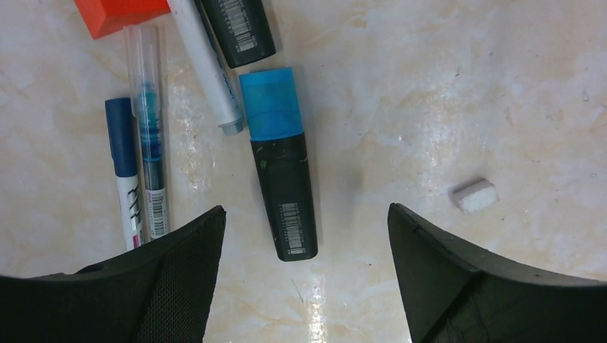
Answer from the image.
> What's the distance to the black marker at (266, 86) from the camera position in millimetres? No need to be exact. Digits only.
144
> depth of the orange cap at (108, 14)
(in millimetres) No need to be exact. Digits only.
129
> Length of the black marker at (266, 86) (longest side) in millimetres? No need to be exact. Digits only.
103
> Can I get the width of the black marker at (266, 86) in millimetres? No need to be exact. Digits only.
26
